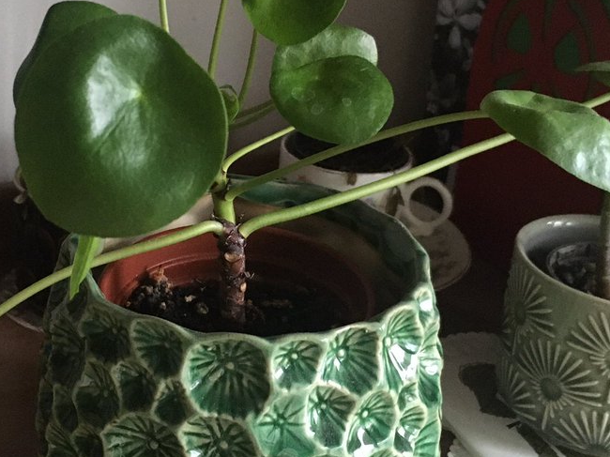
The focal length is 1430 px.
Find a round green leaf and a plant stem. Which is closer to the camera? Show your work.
Round green leaf: pixel (118, 129), depth ~ 42.5 cm
Plant stem: pixel (26, 296), depth ~ 50.0 cm
Compare the depths: 42.5 < 50.0
Closer: round green leaf
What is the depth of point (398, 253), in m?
0.574
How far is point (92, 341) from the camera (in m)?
0.523
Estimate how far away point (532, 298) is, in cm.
65.7
